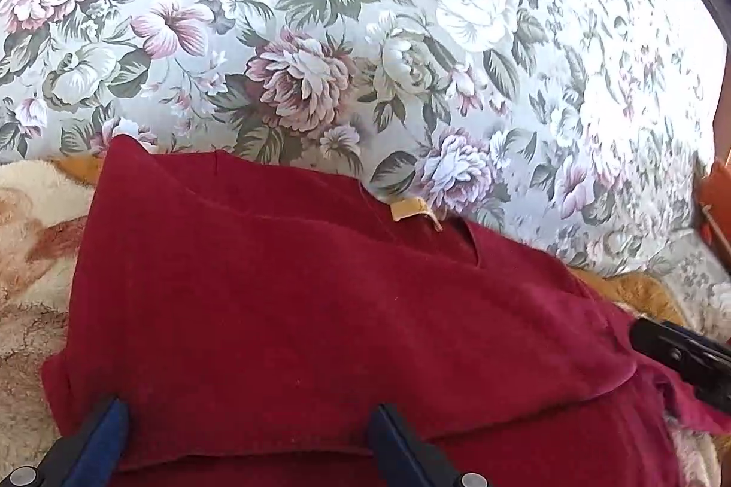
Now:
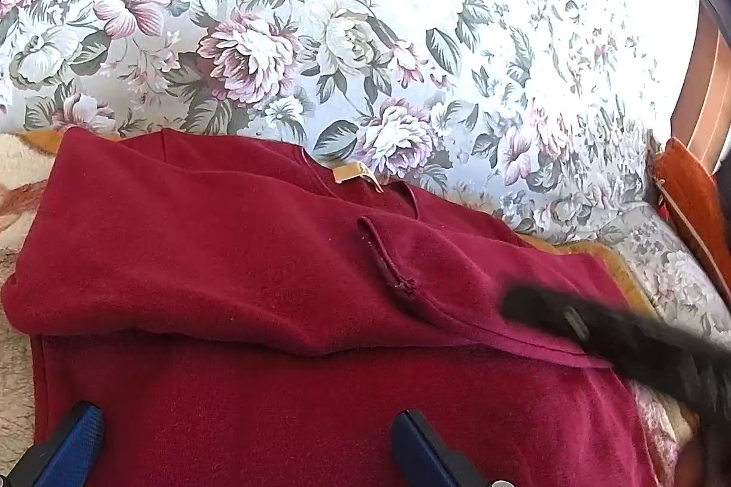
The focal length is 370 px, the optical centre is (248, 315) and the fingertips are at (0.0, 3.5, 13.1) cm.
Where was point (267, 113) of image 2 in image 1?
[321, 142]
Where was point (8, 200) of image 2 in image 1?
[43, 241]
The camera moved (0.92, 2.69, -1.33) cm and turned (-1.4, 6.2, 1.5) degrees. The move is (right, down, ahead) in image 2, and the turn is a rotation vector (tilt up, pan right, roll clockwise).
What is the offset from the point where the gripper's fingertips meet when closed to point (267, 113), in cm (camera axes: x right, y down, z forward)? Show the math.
In image 1: (321, 142)
Lens distortion: too large to triangulate
Depth by eye ≈ 27.6 cm
Right of the camera ≈ 1.5 cm
Down from the camera ≈ -16.9 cm
From the fingertips = (right, down, depth) - fingertips = (1.5, -16.9, 27.6) - (0.0, 3.5, 13.1) = (1.5, -20.4, 14.5) cm
Is that point where the fingertips would close? no
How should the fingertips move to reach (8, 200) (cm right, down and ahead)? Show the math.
In image 1: (43, 241)
Lens distortion: too large to triangulate
Depth by eye ≈ 18.2 cm
Right of the camera ≈ -14.6 cm
Down from the camera ≈ -7.0 cm
From the fingertips = (right, down, depth) - fingertips = (-14.6, -7.0, 18.2) - (0.0, 3.5, 13.1) = (-14.6, -10.5, 5.1) cm
Is that point where the fingertips would close? no
